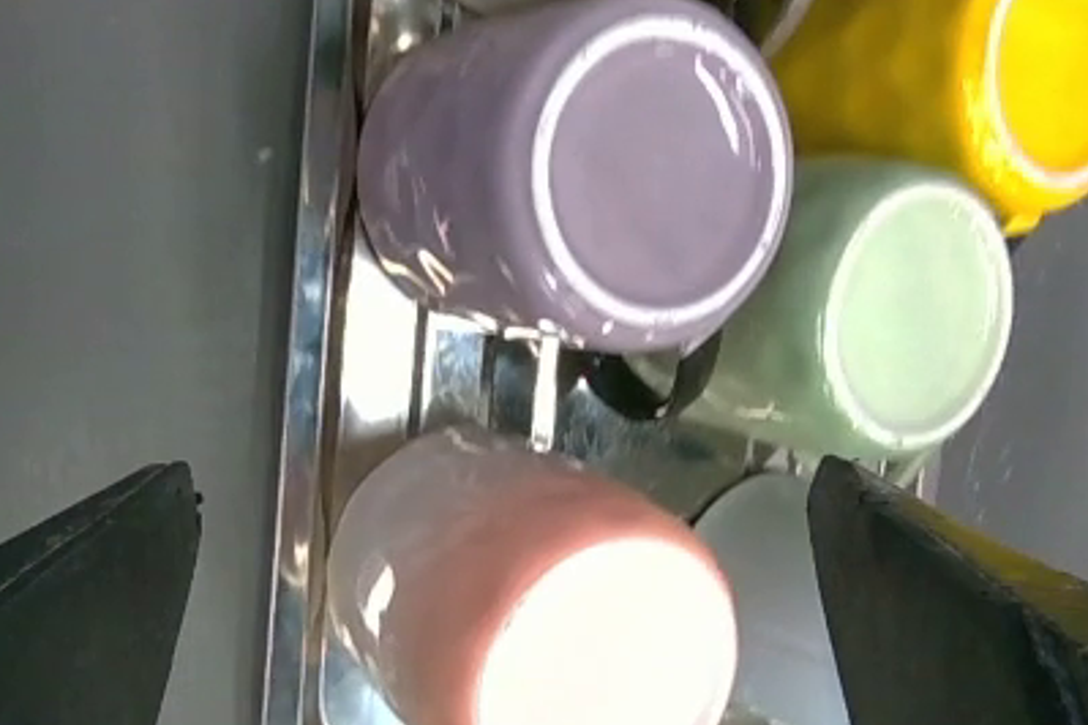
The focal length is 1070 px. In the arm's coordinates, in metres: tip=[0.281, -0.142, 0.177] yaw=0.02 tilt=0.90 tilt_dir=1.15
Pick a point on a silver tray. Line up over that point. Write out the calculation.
Silver tray: at (383, 372)
Where the gripper would land: (230, 382)
Offset right in the picture ≈ 0.045 m
Offset up in the picture ≈ 0.001 m
Picture right, in the arm's axes = (cos(yaw), sin(yaw)) = (cos(0.02), sin(0.02)) = (1.000, 0.020)
Picture up, in the arm's axes = (-sin(yaw), cos(yaw)) = (-0.020, 1.000)
Move = offset right × picture right + offset up × picture up = 0.045 × (1.000, 0.020) + 0.001 × (-0.020, 1.000) = (0.045, 0.002) m
New position = tip + move = (0.281, -0.142) + (0.045, 0.002) = (0.326, -0.140) m
Distance to move = √(0.045² + 0.002²) = 0.045 m
Lined up to begin with (within 0.02 m)? 0.045 ≥ 0.02, so no
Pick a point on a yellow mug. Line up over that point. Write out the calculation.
Yellow mug: at (977, 58)
Where the gripper would land: (230, 382)
Offset right in the picture ≈ 0.181 m
Offset up in the picture ≈ 0.086 m
Picture right, in the arm's axes = (cos(yaw), sin(yaw)) = (cos(0.02), sin(0.02)) = (1.000, 0.020)
Picture up, in the arm's axes = (-sin(yaw), cos(yaw)) = (-0.020, 1.000)
Move = offset right × picture right + offset up × picture up = 0.181 × (1.000, 0.020) + 0.086 × (-0.020, 1.000) = (0.179, 0.090) m
New position = tip + move = (0.281, -0.142) + (0.179, 0.090) = (0.460, -0.052) m
Distance to move = √(0.179² + 0.090²) = 0.200 m
Lined up to begin with (within 0.02 m)? 0.200 ≥ 0.02, so no
